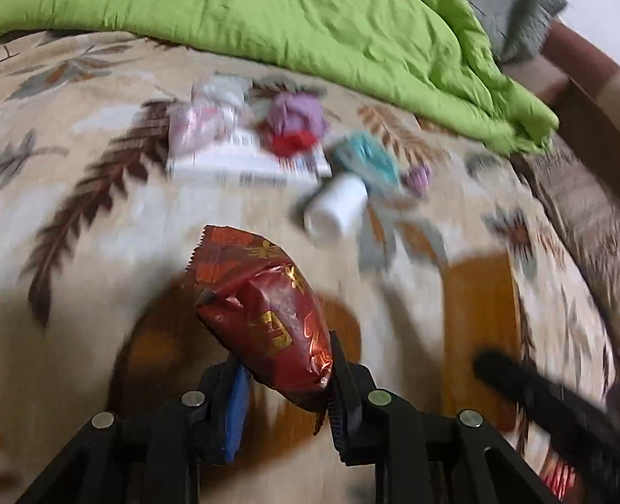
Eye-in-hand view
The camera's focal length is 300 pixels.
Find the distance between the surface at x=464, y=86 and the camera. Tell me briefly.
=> Looks like 50.9 centimeters.
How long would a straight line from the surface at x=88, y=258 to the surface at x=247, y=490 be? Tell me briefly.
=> Somewhere around 14.2 centimeters.
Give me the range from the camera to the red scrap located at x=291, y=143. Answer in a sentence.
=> The depth is 21.8 centimeters.
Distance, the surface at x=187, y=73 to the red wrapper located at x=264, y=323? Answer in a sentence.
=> That's roughly 32.6 centimeters.
